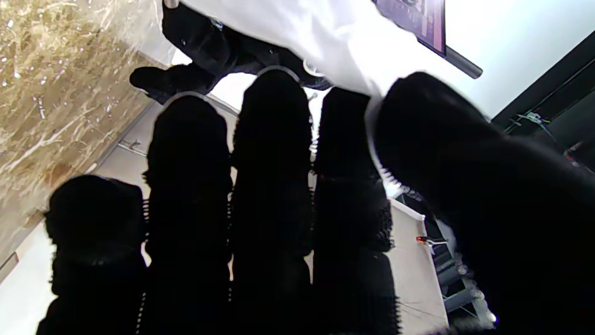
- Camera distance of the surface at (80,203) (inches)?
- About 2.9 inches.
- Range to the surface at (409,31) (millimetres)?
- About 818 millimetres.
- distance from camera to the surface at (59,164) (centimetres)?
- About 50.4 centimetres.
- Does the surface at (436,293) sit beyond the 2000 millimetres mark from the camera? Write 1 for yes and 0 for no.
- 0
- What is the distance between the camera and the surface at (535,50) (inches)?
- About 111.8 inches.
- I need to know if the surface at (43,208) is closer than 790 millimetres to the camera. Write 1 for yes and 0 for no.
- 1
